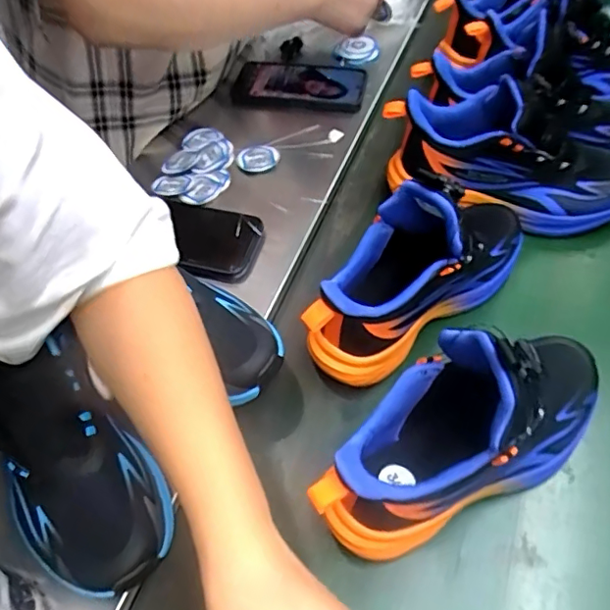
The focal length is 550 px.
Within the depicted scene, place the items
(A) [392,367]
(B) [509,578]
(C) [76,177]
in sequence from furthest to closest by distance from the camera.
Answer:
1. (A) [392,367]
2. (B) [509,578]
3. (C) [76,177]

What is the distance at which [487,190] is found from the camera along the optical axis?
0.558 meters

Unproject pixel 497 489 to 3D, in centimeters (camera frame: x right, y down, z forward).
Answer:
(14.0, 13.4, 39.6)

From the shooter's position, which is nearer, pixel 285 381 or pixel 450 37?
pixel 285 381

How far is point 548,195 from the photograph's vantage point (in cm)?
54.6

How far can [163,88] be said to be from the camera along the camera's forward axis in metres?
0.658

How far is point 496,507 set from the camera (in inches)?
16.47

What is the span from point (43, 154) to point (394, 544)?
318 mm

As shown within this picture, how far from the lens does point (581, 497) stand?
1.362 feet

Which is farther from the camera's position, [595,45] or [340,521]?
[595,45]

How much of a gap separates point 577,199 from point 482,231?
123 millimetres

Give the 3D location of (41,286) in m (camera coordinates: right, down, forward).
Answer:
(-0.137, -0.009, 0.283)

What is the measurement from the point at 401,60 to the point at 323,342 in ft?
1.989

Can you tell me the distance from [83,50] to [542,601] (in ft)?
2.210

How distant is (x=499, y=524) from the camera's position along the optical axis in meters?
0.410

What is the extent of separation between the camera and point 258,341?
0.429 meters

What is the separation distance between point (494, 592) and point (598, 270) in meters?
0.336

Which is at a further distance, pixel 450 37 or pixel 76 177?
pixel 450 37

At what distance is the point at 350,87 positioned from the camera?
27.52 inches

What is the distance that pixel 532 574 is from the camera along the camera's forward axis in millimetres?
384

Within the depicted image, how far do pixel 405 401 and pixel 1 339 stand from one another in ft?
0.834

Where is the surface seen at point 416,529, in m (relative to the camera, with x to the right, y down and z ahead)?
(0.075, 0.151, 0.369)

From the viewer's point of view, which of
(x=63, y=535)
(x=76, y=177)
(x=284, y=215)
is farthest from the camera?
(x=284, y=215)
